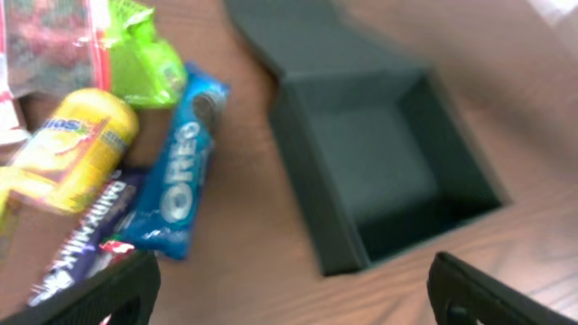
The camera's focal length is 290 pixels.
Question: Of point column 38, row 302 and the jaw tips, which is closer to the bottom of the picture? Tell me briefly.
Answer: Point column 38, row 302 is closer to the bottom edge than the jaw tips.

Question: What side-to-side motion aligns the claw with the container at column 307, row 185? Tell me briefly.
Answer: 0.6 inches right.

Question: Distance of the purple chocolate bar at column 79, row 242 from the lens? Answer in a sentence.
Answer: I'd say 8.5 inches.

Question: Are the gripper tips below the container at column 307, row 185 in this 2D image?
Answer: Yes.

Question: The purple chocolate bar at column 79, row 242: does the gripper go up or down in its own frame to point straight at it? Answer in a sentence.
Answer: It's down in the gripper's frame.

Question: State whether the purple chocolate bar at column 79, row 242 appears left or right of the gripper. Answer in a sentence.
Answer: I'd say left.

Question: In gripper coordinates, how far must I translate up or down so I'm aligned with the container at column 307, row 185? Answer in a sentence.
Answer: It's 2.8 inches down.

